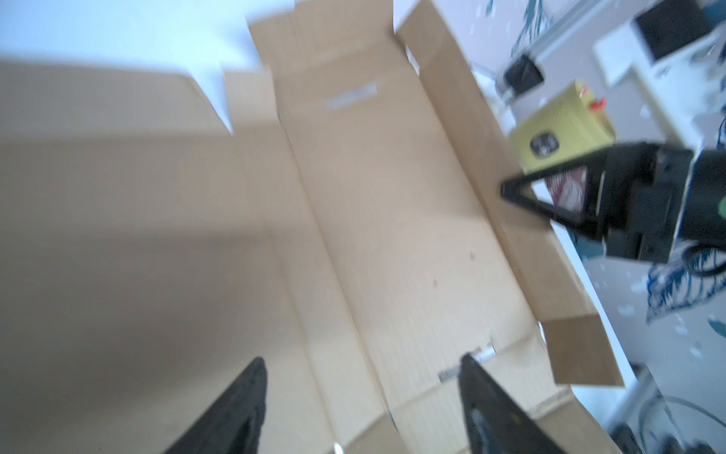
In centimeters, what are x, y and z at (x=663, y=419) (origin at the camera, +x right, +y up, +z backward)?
(55.4, -34.0, -46.9)

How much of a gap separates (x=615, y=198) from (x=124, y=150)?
365mm

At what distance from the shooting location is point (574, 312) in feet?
0.728

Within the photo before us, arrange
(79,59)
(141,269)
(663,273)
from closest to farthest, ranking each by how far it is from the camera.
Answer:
1. (141,269)
2. (79,59)
3. (663,273)

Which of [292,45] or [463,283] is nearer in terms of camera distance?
[463,283]

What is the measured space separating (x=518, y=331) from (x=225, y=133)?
13.07 inches

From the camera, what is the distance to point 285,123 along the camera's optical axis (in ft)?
0.920

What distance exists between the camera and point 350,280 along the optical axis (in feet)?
0.798

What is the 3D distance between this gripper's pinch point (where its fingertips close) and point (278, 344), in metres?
0.133

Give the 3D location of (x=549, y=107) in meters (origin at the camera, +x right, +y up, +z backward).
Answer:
(0.321, 0.181, -0.434)

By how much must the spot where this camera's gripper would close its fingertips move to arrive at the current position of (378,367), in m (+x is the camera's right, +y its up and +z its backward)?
(0.016, -0.072, -0.135)

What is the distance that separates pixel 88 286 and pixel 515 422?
0.233 meters

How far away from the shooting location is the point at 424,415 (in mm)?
223

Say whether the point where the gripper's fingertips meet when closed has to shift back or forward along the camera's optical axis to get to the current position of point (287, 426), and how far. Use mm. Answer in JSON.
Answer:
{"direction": "forward", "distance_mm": 92}

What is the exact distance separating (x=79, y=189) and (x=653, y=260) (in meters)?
0.379

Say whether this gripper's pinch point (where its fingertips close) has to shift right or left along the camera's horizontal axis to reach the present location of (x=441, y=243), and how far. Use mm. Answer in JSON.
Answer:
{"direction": "right", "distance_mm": 79}

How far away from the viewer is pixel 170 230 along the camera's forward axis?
0.195 m

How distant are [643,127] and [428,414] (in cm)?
68.4

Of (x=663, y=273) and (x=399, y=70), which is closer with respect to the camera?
(x=399, y=70)

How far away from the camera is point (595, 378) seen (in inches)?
8.38

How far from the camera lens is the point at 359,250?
247 mm

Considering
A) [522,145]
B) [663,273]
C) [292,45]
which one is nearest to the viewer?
[292,45]

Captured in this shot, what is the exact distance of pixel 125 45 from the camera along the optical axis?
0.752ft

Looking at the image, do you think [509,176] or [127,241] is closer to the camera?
[127,241]

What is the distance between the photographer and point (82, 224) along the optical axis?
6.73 inches

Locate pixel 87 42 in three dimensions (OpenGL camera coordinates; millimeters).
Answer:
(-231, 141, -214)
